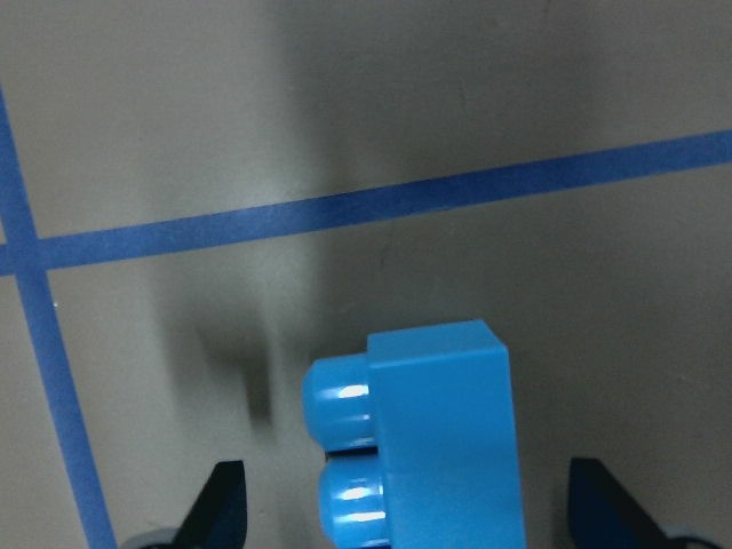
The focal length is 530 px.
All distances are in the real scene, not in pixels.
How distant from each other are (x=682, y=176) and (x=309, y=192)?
0.115 metres

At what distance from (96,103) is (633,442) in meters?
0.202

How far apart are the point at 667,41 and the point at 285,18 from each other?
113 millimetres

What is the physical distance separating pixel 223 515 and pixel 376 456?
0.049 m

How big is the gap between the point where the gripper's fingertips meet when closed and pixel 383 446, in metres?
0.023

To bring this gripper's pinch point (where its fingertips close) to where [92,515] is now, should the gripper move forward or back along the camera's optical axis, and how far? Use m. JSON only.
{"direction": "forward", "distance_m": 0.020}

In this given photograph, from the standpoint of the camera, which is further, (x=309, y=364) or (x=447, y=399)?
(x=309, y=364)

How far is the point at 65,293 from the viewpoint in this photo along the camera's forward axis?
16.7 cm

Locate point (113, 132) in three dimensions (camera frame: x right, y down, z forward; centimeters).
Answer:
(-7.6, -4.3, 15.9)

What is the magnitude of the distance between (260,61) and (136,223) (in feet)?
0.203

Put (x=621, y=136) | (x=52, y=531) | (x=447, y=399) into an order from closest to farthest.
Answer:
(x=447, y=399), (x=621, y=136), (x=52, y=531)

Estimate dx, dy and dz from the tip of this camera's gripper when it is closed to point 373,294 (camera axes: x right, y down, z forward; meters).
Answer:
(-0.011, -0.052, 0.009)

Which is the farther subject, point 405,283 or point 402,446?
point 405,283

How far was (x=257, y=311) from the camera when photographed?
16.9cm

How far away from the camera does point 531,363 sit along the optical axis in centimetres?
17.3

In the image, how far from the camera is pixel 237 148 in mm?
160

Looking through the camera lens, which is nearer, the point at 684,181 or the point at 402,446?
the point at 402,446

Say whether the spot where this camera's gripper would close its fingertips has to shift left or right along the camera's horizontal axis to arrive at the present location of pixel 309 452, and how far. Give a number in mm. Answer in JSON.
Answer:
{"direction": "left", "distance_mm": 32}

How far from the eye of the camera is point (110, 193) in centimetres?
16.2

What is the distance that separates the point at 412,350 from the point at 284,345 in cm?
4.6

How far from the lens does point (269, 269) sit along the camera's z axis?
0.167 m

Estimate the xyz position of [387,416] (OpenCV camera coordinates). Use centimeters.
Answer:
(0.5, 3.7, 14.1)

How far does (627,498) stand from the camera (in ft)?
0.397

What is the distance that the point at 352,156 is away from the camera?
16.1 cm

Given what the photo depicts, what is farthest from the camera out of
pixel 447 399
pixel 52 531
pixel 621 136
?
pixel 52 531

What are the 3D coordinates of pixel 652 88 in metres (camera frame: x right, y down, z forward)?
(0.085, -0.057, 0.159)

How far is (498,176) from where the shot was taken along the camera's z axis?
163mm
